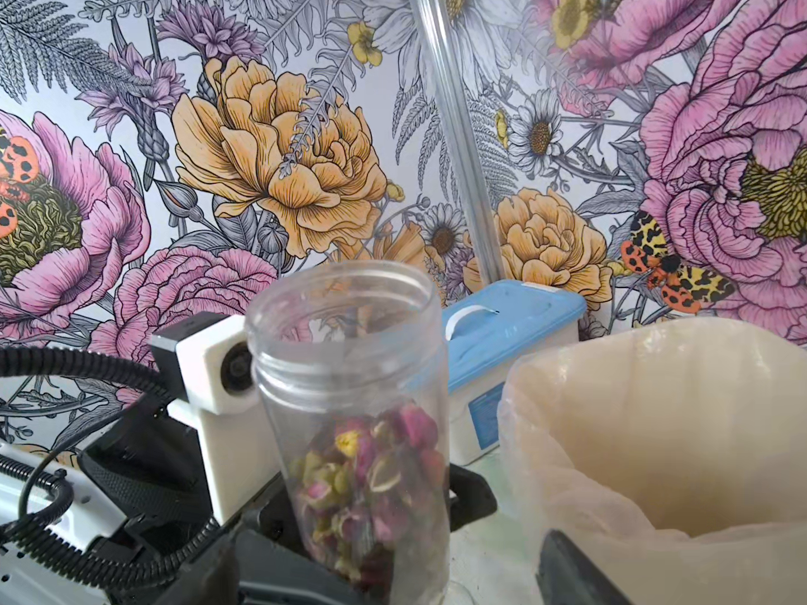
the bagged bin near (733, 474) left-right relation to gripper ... right
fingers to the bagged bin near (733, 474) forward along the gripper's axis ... 19.5 centimetres
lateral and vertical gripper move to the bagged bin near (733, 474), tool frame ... right by 31.6 centimetres, down by 17.0 centimetres
